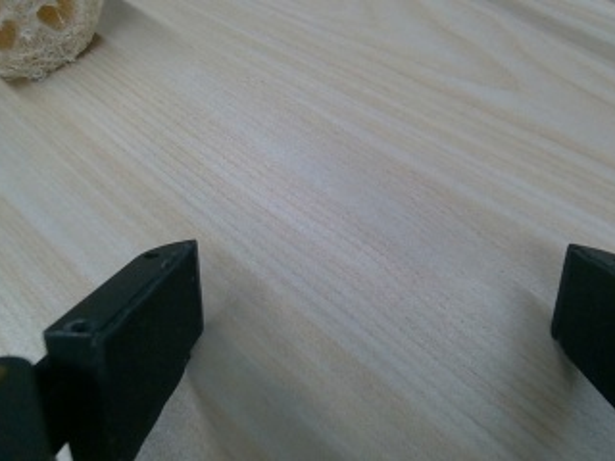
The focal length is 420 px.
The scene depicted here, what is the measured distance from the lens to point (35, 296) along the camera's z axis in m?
0.111

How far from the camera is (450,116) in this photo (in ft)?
0.427

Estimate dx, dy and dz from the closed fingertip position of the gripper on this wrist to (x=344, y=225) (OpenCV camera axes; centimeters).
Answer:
(-0.6, -0.8, 0.3)

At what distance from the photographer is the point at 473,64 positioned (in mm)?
140

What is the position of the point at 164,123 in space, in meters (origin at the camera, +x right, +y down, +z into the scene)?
(-0.045, -0.034, 0.135)

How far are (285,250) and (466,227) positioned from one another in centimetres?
4.9

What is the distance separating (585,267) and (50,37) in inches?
6.45

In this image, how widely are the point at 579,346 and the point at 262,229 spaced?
0.079m

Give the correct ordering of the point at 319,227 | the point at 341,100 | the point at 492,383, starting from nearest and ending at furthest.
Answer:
the point at 492,383
the point at 319,227
the point at 341,100

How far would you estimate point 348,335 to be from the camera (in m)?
0.100

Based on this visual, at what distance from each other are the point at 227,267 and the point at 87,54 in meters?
0.101

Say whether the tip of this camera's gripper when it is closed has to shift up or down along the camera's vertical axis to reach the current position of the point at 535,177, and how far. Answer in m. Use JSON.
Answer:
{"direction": "up", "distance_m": 0.022}

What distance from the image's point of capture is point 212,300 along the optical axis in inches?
4.21

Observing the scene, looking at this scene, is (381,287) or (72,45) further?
(72,45)

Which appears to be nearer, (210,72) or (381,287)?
(381,287)

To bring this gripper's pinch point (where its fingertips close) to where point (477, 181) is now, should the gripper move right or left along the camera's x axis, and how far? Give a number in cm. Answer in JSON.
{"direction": "right", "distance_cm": 3.3}

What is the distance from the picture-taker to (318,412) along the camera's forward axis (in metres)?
0.093

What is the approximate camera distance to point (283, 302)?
0.105m

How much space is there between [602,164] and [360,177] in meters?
0.073

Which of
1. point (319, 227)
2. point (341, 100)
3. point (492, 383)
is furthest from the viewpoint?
point (341, 100)

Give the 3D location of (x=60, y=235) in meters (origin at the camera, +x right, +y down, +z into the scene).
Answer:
(-0.067, 0.001, 0.119)

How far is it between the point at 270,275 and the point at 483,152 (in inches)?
2.89

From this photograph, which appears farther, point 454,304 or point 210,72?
point 210,72

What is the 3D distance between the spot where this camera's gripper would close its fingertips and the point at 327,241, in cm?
1.2

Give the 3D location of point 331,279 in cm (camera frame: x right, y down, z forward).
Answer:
(0.6, 1.3, 10.7)

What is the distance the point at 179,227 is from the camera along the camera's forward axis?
11.7 cm

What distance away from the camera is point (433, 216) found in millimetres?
114
